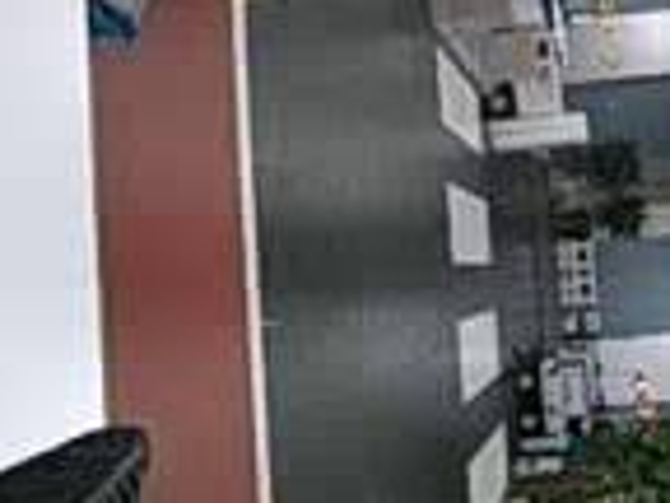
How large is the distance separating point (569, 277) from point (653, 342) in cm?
107.8

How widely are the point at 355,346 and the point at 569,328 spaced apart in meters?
6.272

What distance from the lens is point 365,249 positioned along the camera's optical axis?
15.095 ft

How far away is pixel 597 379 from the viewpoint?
977.5 centimetres

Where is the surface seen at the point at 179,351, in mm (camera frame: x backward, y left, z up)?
(-2762, 379, -251)

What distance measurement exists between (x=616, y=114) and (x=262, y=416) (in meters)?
7.692

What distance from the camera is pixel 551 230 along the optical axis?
10.196 metres

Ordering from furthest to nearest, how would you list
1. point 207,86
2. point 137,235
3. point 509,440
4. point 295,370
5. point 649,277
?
point 649,277
point 509,440
point 295,370
point 207,86
point 137,235

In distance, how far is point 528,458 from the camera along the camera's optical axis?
8920mm

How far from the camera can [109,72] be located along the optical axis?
2.468 metres

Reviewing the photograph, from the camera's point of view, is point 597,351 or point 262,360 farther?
point 597,351

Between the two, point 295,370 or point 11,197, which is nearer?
point 11,197

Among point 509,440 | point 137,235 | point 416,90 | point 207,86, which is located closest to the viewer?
point 137,235

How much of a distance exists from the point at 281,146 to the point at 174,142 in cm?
88.9

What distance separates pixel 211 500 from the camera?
291.1 cm

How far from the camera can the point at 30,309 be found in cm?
57.3

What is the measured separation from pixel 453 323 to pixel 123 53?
4.323 metres

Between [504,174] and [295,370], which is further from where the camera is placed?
[504,174]

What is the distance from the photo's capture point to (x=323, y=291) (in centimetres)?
401.5

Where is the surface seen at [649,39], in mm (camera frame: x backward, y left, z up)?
(-9876, -3209, 2168)

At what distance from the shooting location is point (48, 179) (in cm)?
59.8

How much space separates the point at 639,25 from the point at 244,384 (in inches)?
315.42

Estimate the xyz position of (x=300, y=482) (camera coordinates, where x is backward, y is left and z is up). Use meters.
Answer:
(-3.606, 0.095, -0.779)
